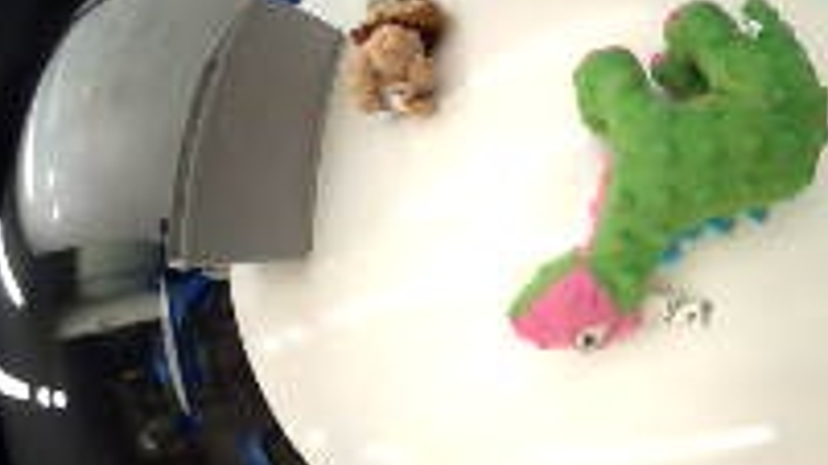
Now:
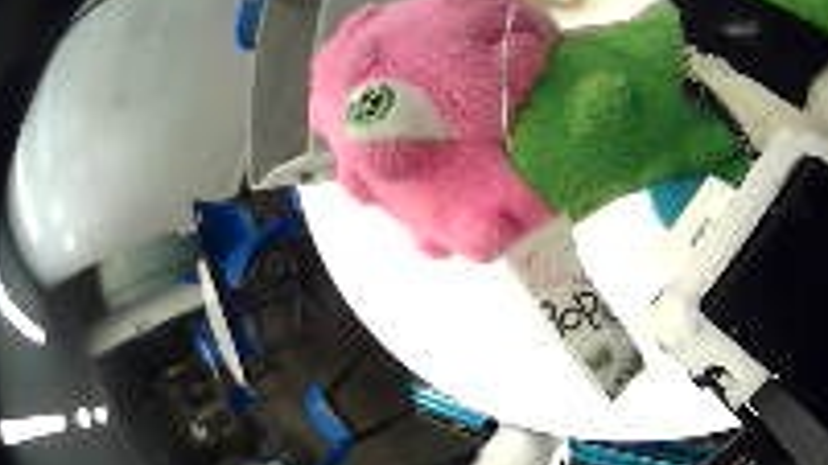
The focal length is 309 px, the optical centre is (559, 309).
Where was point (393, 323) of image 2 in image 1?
[285, 409]
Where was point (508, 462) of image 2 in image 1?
out of view
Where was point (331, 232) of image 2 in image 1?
[244, 305]
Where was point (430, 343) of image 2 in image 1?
[312, 438]
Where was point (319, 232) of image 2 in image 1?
[237, 301]
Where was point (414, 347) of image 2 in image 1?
[301, 437]
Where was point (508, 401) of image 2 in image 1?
out of view
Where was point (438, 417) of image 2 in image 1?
out of view
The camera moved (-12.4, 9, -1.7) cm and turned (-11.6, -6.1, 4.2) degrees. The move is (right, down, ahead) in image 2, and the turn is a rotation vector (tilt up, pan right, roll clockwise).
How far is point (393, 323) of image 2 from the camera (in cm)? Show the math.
In image 1: (285, 409)
Lens distortion: too large to triangulate
Depth by eye ≈ 49.2 cm
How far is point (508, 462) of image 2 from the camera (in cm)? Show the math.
In image 1: out of view, so can't triangulate
Depth by eye ≈ 39.7 cm
